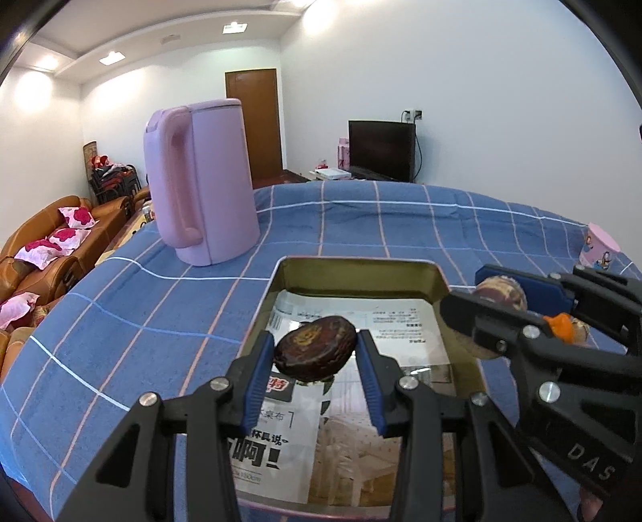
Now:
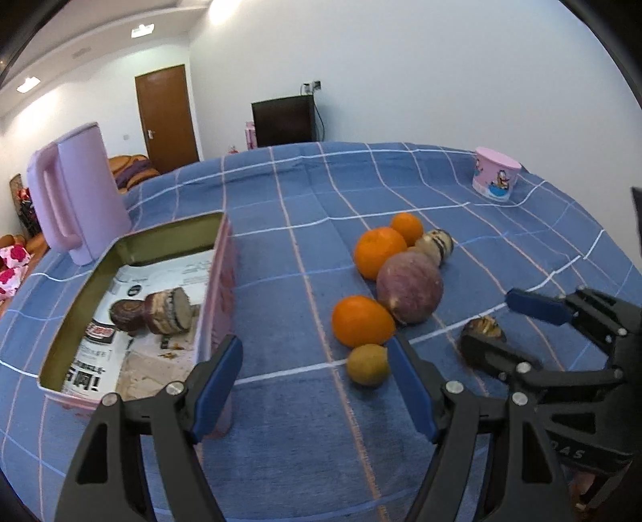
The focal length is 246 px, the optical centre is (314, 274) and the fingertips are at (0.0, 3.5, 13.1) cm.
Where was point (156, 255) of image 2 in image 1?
[326, 287]
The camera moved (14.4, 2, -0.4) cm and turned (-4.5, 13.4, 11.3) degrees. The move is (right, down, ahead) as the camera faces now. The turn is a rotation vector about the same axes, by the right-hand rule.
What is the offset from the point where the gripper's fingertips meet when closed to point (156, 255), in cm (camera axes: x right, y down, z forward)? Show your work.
In image 1: (326, 287)
Lens distortion: too large to triangulate
Depth ≈ 24.5 cm
Right of the camera ≈ -18.5 cm
Down from the camera ≈ -2.3 cm
Offset = (right, down, depth) − fingertips = (-18.5, -2.3, 24.5) − (0.0, 3.5, 13.1) = (-18.5, -5.8, 11.4) cm
Is that point where the fingertips would close? no
